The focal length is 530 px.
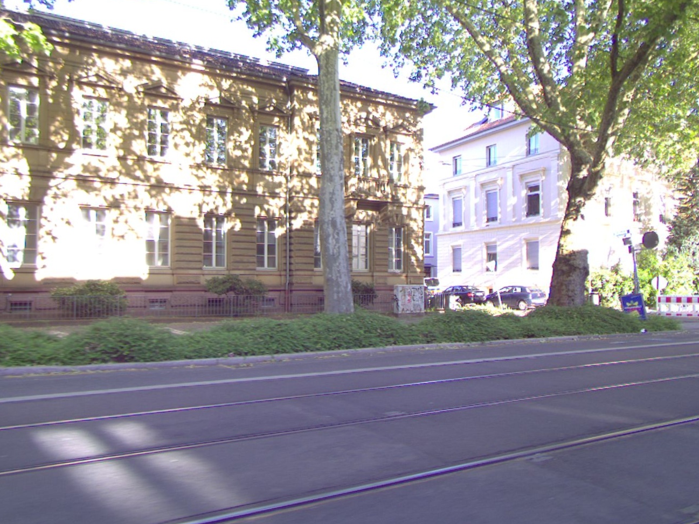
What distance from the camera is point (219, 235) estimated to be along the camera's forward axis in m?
23.3

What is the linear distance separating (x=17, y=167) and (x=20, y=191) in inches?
32.1

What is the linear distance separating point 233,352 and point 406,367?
3558 mm

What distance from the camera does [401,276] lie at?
27.8 m

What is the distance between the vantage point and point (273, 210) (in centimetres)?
2400

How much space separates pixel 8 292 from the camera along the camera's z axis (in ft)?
49.4

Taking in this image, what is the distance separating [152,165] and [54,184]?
3.83m

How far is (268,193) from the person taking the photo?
939 inches

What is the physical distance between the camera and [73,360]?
8.91m

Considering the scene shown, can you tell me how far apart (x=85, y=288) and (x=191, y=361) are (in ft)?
31.1

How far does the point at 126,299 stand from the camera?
20.1 meters

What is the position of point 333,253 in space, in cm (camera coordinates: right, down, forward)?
(-42, -20, 1362)

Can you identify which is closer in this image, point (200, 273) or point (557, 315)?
point (557, 315)

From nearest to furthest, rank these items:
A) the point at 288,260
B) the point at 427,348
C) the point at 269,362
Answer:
the point at 269,362 < the point at 427,348 < the point at 288,260

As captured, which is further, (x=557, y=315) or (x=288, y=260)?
(x=288, y=260)

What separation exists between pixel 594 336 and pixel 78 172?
723 inches

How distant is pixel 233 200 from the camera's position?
2293cm

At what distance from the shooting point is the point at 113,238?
20.0 m

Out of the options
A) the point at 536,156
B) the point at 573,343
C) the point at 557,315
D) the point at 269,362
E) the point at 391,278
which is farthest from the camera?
the point at 536,156

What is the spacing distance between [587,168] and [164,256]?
18.2 metres

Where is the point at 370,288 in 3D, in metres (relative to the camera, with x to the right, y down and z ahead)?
(0.88, 1.15, 23.68)

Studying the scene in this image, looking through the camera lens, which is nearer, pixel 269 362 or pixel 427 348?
pixel 269 362

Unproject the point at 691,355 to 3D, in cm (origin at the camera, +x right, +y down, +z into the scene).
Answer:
(697, 185, 1170)
